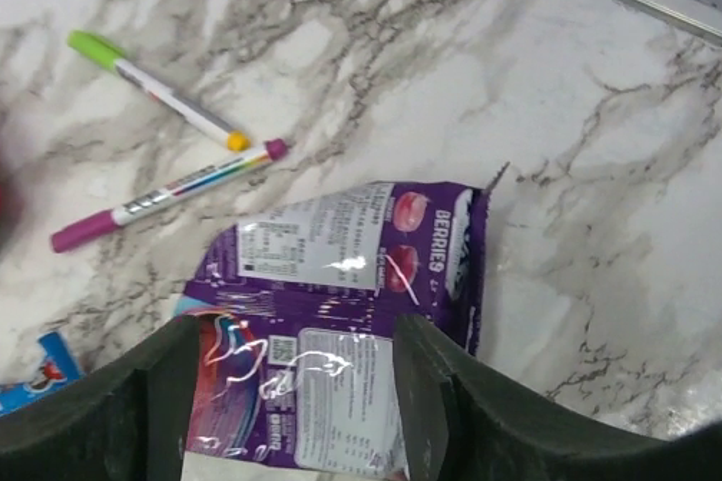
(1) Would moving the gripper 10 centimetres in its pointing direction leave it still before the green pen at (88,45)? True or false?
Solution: True
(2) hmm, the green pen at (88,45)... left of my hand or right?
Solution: Should be left.
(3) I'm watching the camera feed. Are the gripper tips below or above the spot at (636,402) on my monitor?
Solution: In the 2D image, the gripper tips are above the spot at (636,402).
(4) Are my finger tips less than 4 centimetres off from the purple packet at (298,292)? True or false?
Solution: False
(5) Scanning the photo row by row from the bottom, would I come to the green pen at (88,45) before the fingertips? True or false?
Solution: False.
